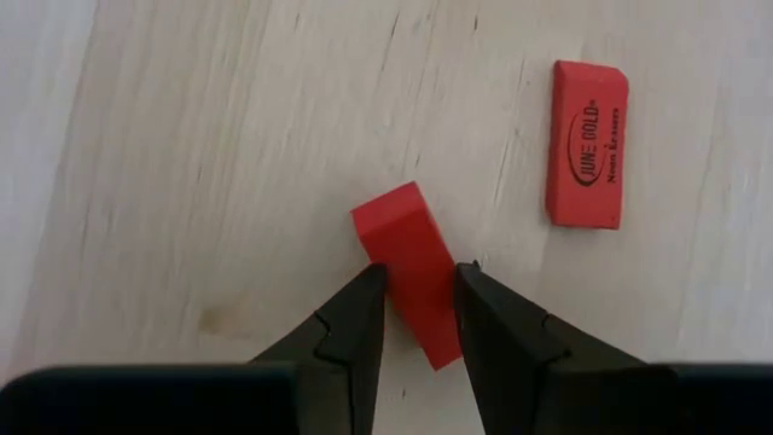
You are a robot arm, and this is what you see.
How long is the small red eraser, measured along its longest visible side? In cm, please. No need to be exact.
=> 5
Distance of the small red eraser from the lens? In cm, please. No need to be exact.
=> 10
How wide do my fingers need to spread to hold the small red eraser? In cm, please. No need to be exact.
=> 2
